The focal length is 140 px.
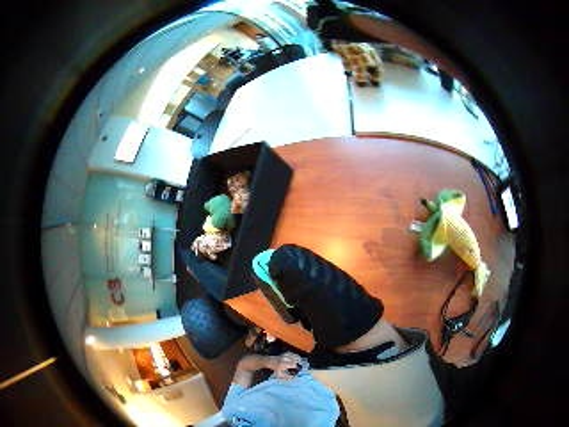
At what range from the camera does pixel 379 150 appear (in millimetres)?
237

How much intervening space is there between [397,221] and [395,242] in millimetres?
45

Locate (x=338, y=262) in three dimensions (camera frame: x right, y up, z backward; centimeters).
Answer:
(12.5, -4.4, -29.4)

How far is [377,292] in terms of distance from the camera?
245 mm

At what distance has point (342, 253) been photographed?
0.29 meters

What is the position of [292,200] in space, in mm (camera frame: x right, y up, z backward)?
(23, 117, -355)

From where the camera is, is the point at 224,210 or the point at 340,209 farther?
the point at 224,210

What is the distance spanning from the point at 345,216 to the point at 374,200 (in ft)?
0.24

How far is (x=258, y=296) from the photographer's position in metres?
0.41

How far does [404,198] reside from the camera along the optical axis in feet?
0.71

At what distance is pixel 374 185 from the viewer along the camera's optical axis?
0.823ft

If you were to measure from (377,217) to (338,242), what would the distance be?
0.10 m

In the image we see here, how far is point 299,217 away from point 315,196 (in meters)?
0.07

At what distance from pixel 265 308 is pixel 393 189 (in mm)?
471

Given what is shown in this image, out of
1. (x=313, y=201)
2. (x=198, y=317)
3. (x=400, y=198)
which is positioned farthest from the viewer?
(x=198, y=317)

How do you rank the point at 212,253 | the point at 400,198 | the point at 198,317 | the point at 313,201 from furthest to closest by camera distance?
the point at 198,317
the point at 212,253
the point at 313,201
the point at 400,198

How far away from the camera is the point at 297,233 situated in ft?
1.14

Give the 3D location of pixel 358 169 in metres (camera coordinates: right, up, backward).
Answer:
(0.175, 0.173, -0.268)

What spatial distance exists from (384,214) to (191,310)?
1032mm

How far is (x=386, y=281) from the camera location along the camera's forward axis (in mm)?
236

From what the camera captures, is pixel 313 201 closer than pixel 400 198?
No

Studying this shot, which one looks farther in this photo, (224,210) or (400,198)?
(224,210)

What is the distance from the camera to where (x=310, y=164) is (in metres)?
0.33
